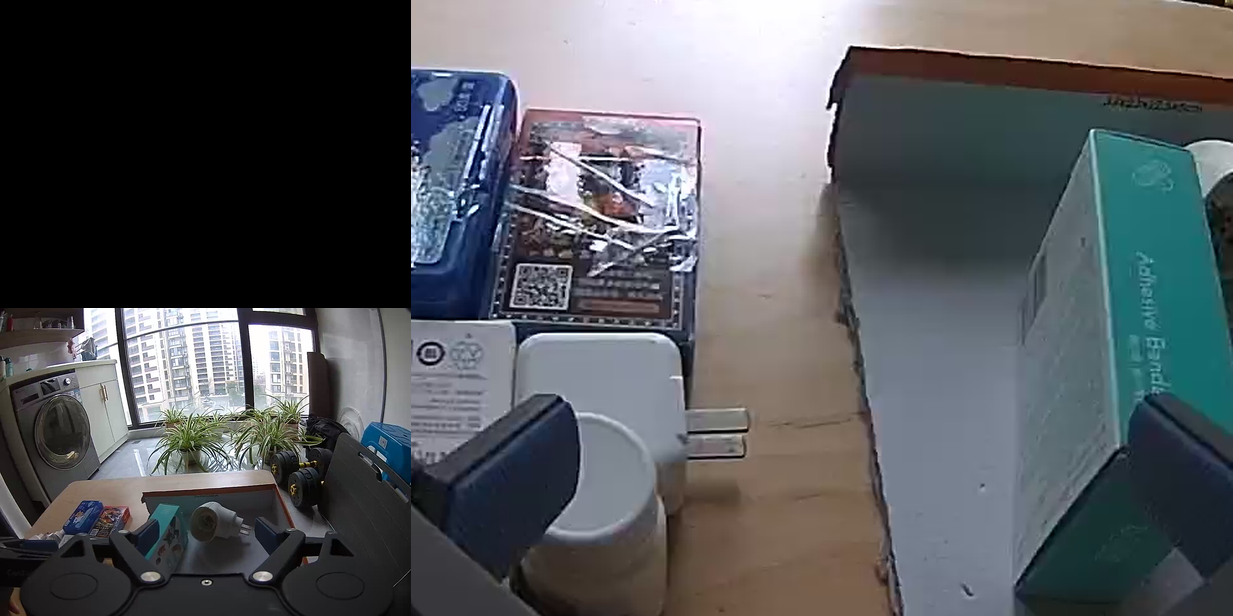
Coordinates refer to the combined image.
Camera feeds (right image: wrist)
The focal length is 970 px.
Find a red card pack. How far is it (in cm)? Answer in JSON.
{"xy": [604, 231], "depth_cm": 26.2}
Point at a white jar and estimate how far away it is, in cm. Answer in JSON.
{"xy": [597, 527], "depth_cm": 16.1}
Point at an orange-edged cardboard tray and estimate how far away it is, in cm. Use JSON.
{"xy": [1121, 94], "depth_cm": 31.0}
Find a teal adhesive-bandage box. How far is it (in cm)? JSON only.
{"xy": [1128, 353], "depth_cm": 19.1}
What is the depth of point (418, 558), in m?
0.076
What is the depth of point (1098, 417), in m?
0.189
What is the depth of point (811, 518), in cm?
23.0
